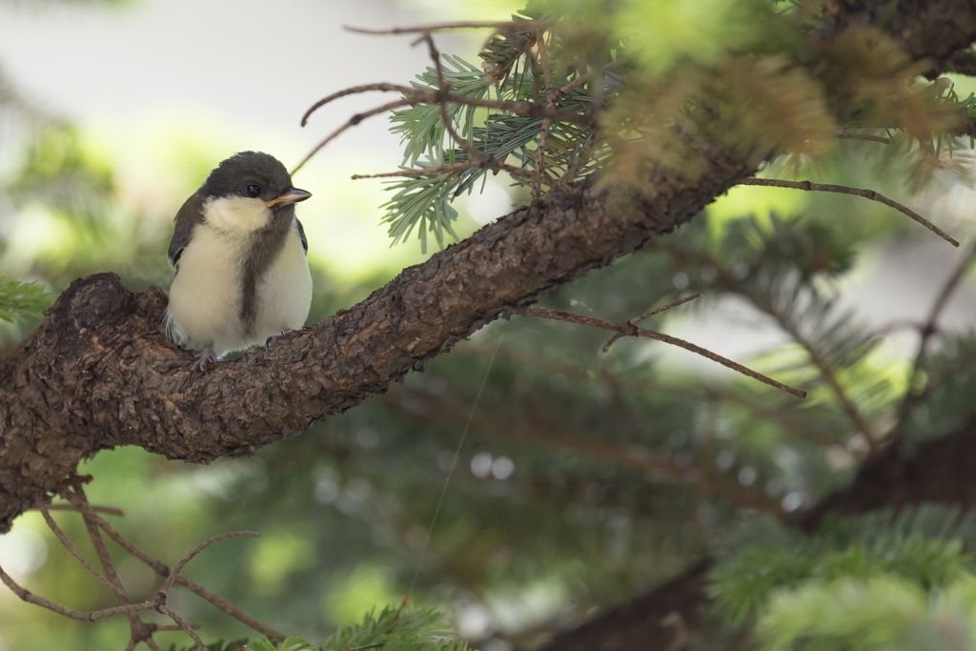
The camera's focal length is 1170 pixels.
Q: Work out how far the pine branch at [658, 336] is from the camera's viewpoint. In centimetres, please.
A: Roughly 48.2 centimetres.
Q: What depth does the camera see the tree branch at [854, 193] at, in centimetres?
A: The depth is 44.7 centimetres.
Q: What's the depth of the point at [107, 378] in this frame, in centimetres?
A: About 53.9 centimetres.
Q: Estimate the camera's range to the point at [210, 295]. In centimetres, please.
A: Its depth is about 69.1 centimetres.
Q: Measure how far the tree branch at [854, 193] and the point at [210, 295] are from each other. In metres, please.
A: I'd say 0.392 metres.
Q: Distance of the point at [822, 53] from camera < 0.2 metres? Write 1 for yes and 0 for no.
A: 0
